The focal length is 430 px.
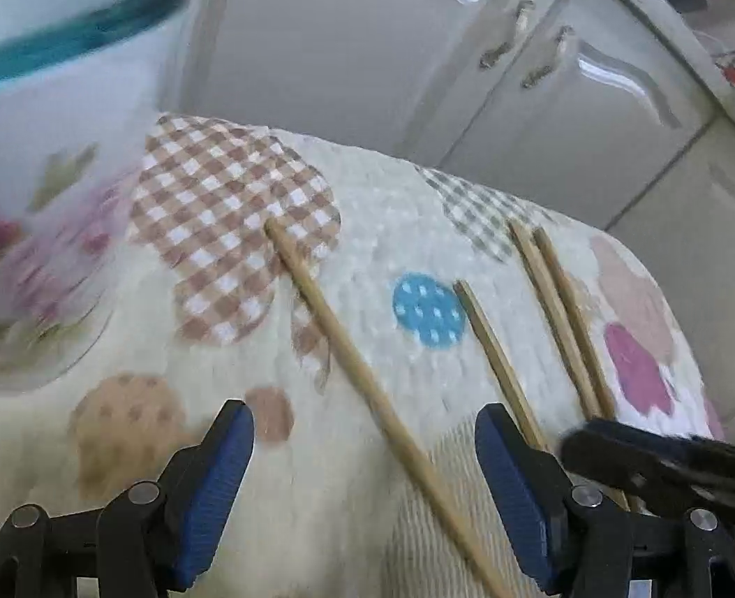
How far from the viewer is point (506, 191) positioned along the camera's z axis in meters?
0.663

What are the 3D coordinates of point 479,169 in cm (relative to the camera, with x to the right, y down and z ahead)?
(17.0, -19.6, 61.4)

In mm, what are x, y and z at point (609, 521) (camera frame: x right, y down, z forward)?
(47, 43, 65)

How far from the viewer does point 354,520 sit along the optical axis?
0.438 ft

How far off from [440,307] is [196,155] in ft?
0.485

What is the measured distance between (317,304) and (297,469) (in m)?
0.070

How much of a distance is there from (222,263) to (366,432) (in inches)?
3.58

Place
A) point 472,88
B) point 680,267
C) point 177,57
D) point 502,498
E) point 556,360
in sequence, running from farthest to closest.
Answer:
point 680,267, point 472,88, point 177,57, point 556,360, point 502,498

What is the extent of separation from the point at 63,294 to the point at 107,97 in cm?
5.5

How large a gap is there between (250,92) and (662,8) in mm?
541

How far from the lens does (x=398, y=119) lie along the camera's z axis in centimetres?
51.3

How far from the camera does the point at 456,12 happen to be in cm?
39.3

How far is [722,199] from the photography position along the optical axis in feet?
1.811

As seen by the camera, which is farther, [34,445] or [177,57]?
[177,57]

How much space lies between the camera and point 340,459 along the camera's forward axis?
0.146 metres

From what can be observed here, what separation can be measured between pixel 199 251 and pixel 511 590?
7.56 inches

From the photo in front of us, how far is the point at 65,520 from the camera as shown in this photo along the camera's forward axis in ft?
0.214

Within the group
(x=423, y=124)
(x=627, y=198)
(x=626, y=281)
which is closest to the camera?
(x=626, y=281)

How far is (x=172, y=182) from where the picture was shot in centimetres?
18.6

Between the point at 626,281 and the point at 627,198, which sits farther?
the point at 627,198

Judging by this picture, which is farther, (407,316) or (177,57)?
(177,57)

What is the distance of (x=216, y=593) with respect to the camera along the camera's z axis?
0.102 meters

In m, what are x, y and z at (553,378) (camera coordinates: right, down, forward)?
(0.103, 0.044, 0.219)
